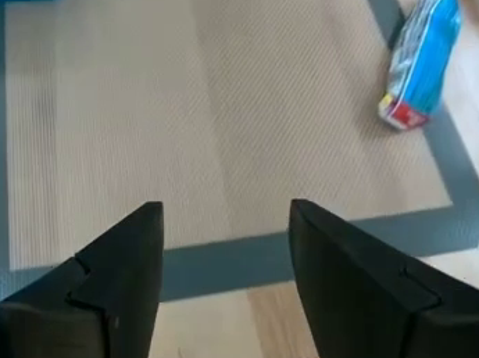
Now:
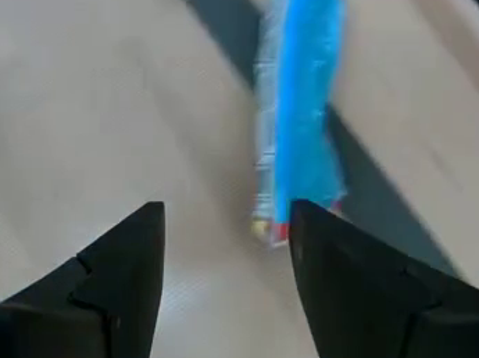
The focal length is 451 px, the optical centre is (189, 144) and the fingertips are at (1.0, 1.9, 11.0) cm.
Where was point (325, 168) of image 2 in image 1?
[435, 87]
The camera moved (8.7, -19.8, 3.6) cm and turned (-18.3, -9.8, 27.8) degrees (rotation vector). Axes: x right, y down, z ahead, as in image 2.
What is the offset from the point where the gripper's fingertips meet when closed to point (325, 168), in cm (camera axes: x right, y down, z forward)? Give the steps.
Match in image 1: (435, 87)
Lens distortion: small
With the camera's turn undone = (435, 87) rotated by (18.3, 9.8, -27.8) degrees = (480, -252)
Parallax in y = -252 − 168 = -420 px
Pixels from centre = -252 − 144 = -396 px
Depth = (focal length × move down − pixels from centre × move ahead) ÷ parallax = (451 × (-19.8) − (-396) × 3.6) ÷ (-420) = (-8929.8 − (-1425.6)) ÷ (-420) = -7504.2 ÷ (-420) = 17.9 cm
Right of the camera = (x − centre x) × depth ÷ focal length = (325 − 189) × 17.9 ÷ 451 = 5.4 cm
Down from the camera = (y − centre y) × depth ÷ focal length = (168 − 144) × 17.9 ÷ 451 = 1.0 cm
From the fingertips = (right, down, depth) − fingertips = (5.4, 1.0, 17.9) − (1.0, 1.9, 11.0) = (4.4, -0.9, 6.9) cm
Between the fingers? no
